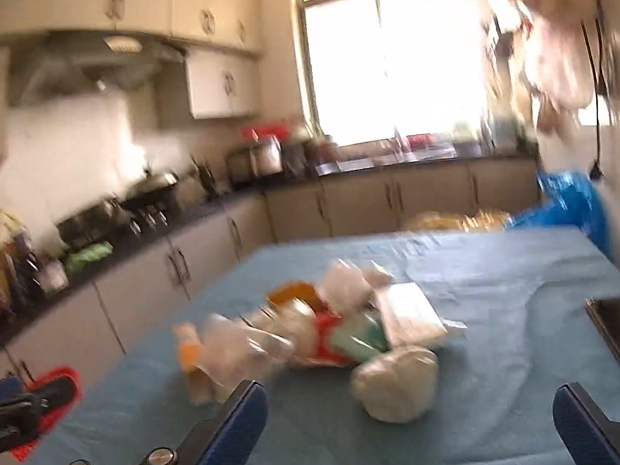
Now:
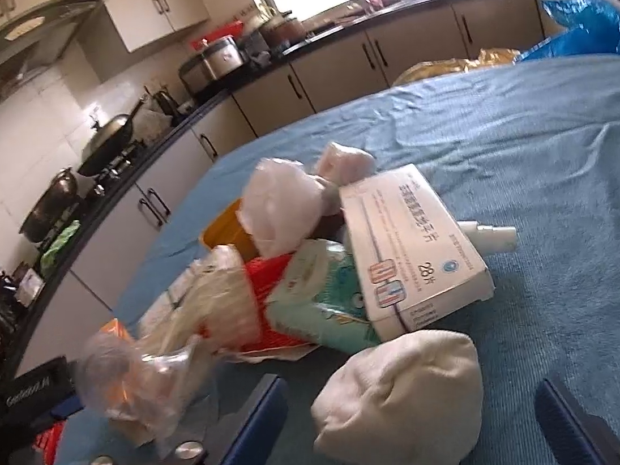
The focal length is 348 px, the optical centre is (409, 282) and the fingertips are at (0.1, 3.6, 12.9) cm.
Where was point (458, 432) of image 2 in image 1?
[424, 391]
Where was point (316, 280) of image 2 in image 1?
[358, 330]
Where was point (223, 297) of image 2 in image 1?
[301, 326]
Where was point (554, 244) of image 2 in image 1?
[486, 338]
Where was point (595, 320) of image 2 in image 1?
[501, 370]
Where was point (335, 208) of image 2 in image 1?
[369, 299]
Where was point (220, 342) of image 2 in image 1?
[290, 349]
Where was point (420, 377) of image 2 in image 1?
[413, 360]
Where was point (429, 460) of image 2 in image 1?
[409, 402]
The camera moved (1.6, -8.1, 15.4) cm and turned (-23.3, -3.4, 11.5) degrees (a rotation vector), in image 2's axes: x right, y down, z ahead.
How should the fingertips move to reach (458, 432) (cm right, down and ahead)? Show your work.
Same point in image 1: (424, 391)
Lens distortion: small
With the camera's turn undone = (424, 391) rotated by (23.3, 3.4, -11.5) degrees = (451, 240)
Shift in y = 240 - 432 = -192 px
Pixels from centre = 240 - 282 = -42 px
Depth = (focal length * move down - pixels from centre * move ahead) / shift = (348 * (-8.1) - (-42) * 15.4) / (-192) = (-2818.8 - (-646.8)) / (-192) = -2172 / (-192) = 11.3 cm
Right of the camera ≈ 1.7 cm
Down from the camera ≈ 5.2 cm
Offset = (right, down, depth) - fingertips = (1.7, 5.2, 11.3) - (0.1, 3.6, 12.9) = (1.6, 1.6, -1.6) cm
Would the fingertips close on that exact spot? maybe
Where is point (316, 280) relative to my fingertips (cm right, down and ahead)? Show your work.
Same point in image 1: (358, 330)
Lens distortion: small
With the camera's turn undone = (358, 330) rotated by (23.3, 3.4, -11.5) degrees = (374, 194)
Shift in y = 194 - 280 = -86 px
Pixels from centre = 194 - 282 = -88 px
Depth = (focal length * move down - pixels from centre * move ahead) / shift = (348 * (-8.1) - (-88) * 15.4) / (-86) = (-2818.8 - (-1355.2)) / (-86) = -1463.6 / (-86) = 17.0 cm
Right of the camera ≈ -4.7 cm
Down from the camera ≈ -0.1 cm
Offset = (right, down, depth) - fingertips = (-4.7, -0.1, 17.0) - (0.1, 3.6, 12.9) = (-4.8, -3.7, 4.1) cm
Would the fingertips close on that exact spot? no
